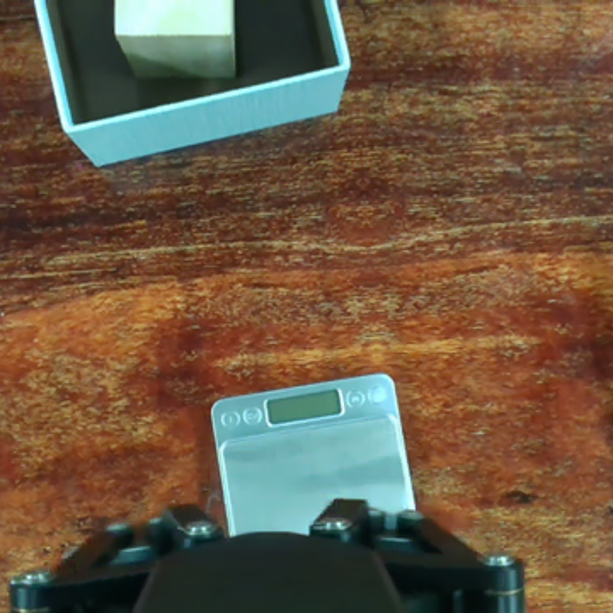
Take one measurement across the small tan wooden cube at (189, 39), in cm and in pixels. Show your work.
Physical size ≈ 6.0 cm
Edge pixels: (118, 39), (234, 39)
Size in the image = 234 − 118 = 116 px
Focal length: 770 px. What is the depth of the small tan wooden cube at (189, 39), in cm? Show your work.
Depth = focal length × physical size ÷ size in the image = 770 × 6.0 ÷ 116 = 39.8 cm
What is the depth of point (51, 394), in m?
0.450
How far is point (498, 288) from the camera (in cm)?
45.5
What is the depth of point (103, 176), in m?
0.456
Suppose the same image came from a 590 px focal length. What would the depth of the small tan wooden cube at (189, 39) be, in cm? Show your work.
Depth = focal length × physical size ÷ size in the image = 590 × 6.0 ÷ 116 = 30.5 cm
